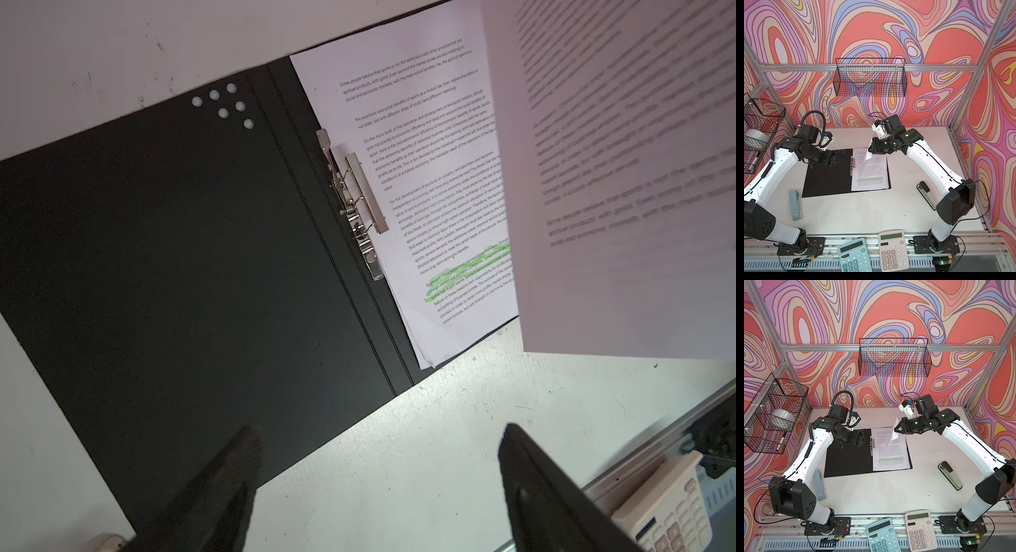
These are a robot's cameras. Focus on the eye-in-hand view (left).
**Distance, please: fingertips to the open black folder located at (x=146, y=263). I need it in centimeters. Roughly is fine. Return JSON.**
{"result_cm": 25}

